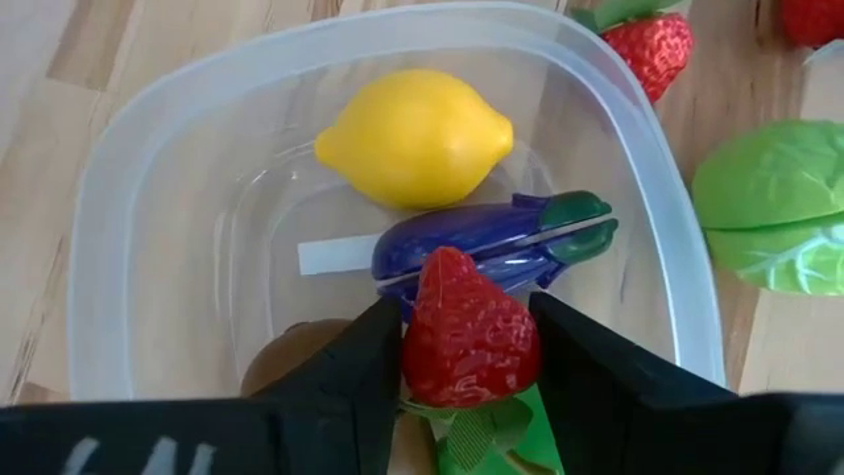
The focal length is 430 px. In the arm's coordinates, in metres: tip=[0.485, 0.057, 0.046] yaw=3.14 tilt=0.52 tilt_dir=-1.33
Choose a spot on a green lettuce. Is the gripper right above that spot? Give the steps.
Green lettuce: pixel (773, 198)
Going straight down, the gripper lands at: (470, 312)
Error right in the picture: about 0.081 m
Error up in the picture: about 0.030 m
Picture right, in the arm's axes = (cos(yaw), sin(yaw)) = (cos(3.14), sin(3.14)) = (-1.000, 0.002)
Picture up, in the arm's axes = (-sin(yaw), cos(yaw)) = (-0.002, -1.000)
Move = error right * picture right + error up * picture up = 0.081 * (-1.000, 0.002) + 0.030 * (-0.002, -1.000) = (-0.081, -0.030) m
Target = tip + move = (0.485, 0.057) + (-0.081, -0.030) = (0.404, 0.027) m
Distance to move = sqrt((-0.081)^2 + (-0.030)^2) = 0.086 m
Lined up (within 0.02 m)? 0.086 >= 0.02, so no
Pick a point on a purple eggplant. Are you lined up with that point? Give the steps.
Purple eggplant: pixel (495, 240)
Going straight down, the gripper lands at: (470, 312)
Error right in the picture: about 0.007 m
Error up in the picture: about 0.019 m
Picture right, in the arm's axes = (cos(yaw), sin(yaw)) = (cos(3.14), sin(3.14)) = (-1.000, 0.002)
Picture up, in the arm's axes = (-sin(yaw), cos(yaw)) = (-0.002, -1.000)
Move = error right * picture right + error up * picture up = 0.007 * (-1.000, 0.002) + 0.019 * (-0.002, -1.000) = (-0.007, -0.019) m
Target = tip + move = (0.485, 0.057) + (-0.007, -0.019) = (0.478, 0.038) m
Distance to move = sqrt((-0.007)^2 + (-0.019)^2) = 0.02025 m
Lined up (within 0.02 m)? 0.02025 >= 0.02, so no
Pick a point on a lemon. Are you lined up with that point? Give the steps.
Lemon: pixel (414, 139)
Going straight down, the gripper lands at: (470, 312)
Error right in the picture: about -0.015 m
Error up in the picture: about 0.048 m
Picture right, in the arm's axes = (cos(yaw), sin(yaw)) = (cos(3.14), sin(3.14)) = (-1.000, 0.002)
Picture up, in the arm's axes = (-sin(yaw), cos(yaw)) = (-0.002, -1.000)
Move = error right * picture right + error up * picture up = -0.015 * (-1.000, 0.002) + 0.048 * (-0.002, -1.000) = (0.015, -0.048) m
Target = tip + move = (0.485, 0.057) + (0.015, -0.048) = (0.500, 0.009) m
Distance to move = sqrt(0.015^2 + (-0.048)^2) = 0.050 m
Lined up (within 0.02 m)? 0.050 >= 0.02, so no
